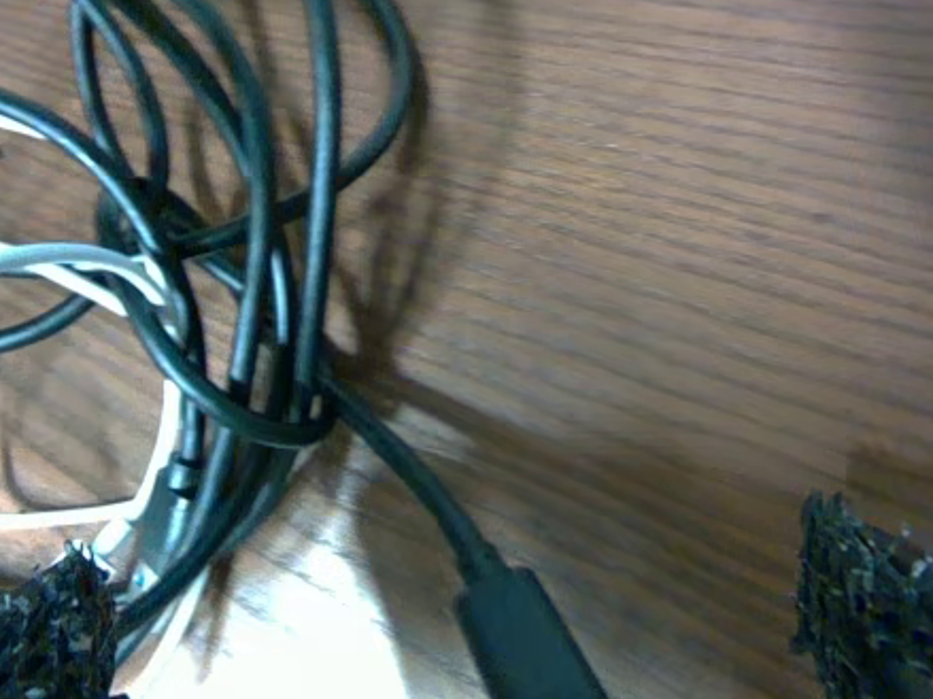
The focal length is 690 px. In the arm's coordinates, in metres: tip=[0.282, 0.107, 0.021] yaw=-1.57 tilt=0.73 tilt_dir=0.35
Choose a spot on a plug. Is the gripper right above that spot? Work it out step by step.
Plug: pixel (545, 687)
Going straight down, the gripper lands at: (488, 584)
Offset right in the picture ≈ 0.016 m
Offset up in the picture ≈ -0.008 m
Picture right, in the arm's axes = (cos(yaw), sin(yaw)) = (cos(-1.57), sin(-1.57)) = (0.001, -1.000)
Picture up, in the arm's axes = (-sin(yaw), cos(yaw)) = (1.000, 0.001)
Move = offset right × picture right + offset up × picture up = 0.016 × (0.001, -1.000) + (-0.008) × (1.000, 0.001) = (-0.008, -0.016) m
New position = tip + move = (0.282, 0.107) + (-0.008, -0.016) = (0.274, 0.091) m
Distance to move = √((-0.008)² + (-0.016)²) = 0.018 m
Lined up (within 0.02 m)? 0.018 < 0.02, so yes
